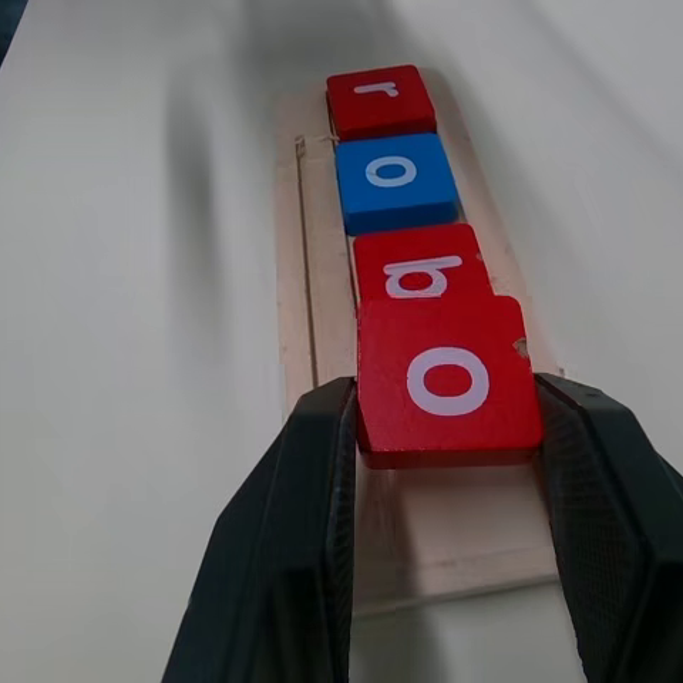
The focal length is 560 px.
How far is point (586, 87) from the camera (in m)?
0.19
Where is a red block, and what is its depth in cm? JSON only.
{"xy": [382, 103], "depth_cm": 16.1}
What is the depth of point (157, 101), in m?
0.20
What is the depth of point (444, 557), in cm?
9.9
